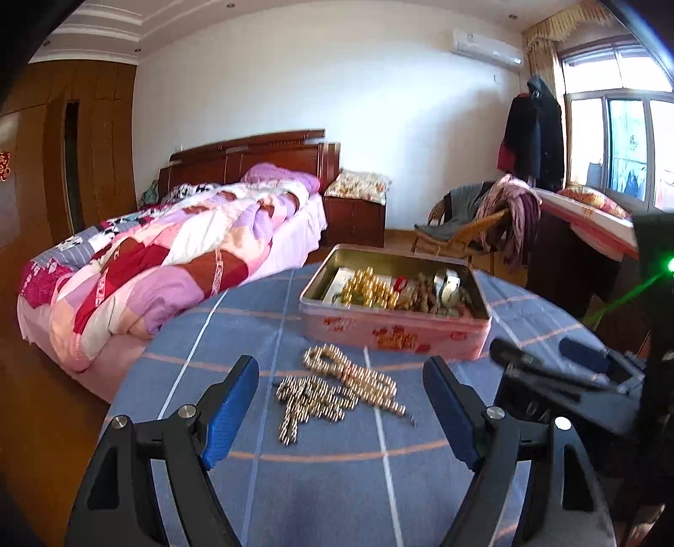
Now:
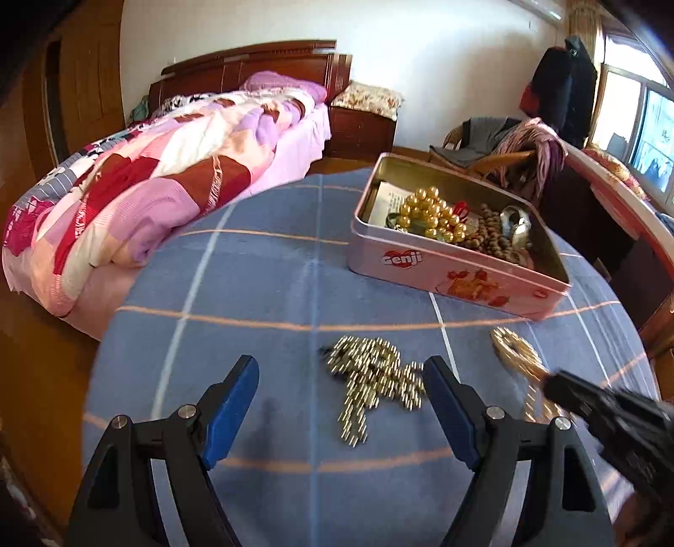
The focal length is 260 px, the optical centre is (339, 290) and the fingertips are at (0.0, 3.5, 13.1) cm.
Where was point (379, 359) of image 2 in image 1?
[312, 390]
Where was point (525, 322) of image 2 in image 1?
[455, 363]
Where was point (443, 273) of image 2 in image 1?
[369, 332]
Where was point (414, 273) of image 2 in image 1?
[347, 334]
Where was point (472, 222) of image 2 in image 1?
[409, 290]
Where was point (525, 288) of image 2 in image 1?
[443, 335]
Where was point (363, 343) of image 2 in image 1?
[300, 380]
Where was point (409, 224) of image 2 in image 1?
[350, 299]
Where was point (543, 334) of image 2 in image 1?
[474, 370]
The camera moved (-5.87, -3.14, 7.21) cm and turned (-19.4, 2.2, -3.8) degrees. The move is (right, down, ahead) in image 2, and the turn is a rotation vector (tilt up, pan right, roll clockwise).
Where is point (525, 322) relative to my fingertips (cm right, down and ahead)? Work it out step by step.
Same point in image 1: (455, 363)
Lens distortion: too large to triangulate
Depth ≈ 18.4 cm
Right of the camera ≈ 16.3 cm
Down from the camera ≈ 2.9 cm
Offset = (right, down, depth) − fingertips = (16.3, 2.9, 18.4) − (0.0, 3.5, 13.1) = (16.3, -0.6, 5.3) cm
Between the fingers? no
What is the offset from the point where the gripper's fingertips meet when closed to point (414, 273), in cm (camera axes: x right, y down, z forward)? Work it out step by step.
Same point in image 1: (347, 334)
Lens distortion: small
Without the rotation = (347, 334) rotated by (19.4, -2.2, 3.8) degrees = (337, 245)
Disparity in x = 337 − 414 = -77 px
Pixels from centre = 337 − 339 = -2 px
Depth = (focal length × move right − pixels from centre × move ahead) / disparity = (260 × (-5.87) − (-2) × 7.21) / (-77) = (-1526.2 − (-14.42)) / (-77) = -1511.78 / (-77) = 19.6 cm
Right of the camera = (x − centre x) × depth / focal length = (414 − 339) × 19.6 / 260 = 5.7 cm
Down from the camera = (y − centre y) × depth / focal length = (273 − 290) × 19.6 / 260 = -1.3 cm
Offset = (right, down, depth) − fingertips = (5.7, -1.3, 19.6) − (0.0, 3.5, 13.1) = (5.7, -4.8, 6.5) cm
Between the fingers? no
